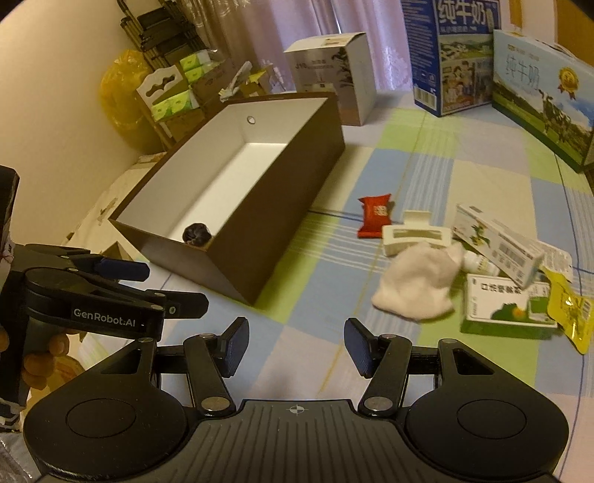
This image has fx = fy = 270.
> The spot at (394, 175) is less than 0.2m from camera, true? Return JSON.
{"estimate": false}
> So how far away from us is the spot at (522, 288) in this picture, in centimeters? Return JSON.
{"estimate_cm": 21.9}
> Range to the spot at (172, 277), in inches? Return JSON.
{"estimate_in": 15.9}
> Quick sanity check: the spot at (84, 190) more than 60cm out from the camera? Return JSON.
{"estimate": true}
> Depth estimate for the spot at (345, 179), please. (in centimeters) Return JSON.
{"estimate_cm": 42.8}
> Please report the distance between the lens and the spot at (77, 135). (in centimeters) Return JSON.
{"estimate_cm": 110.3}
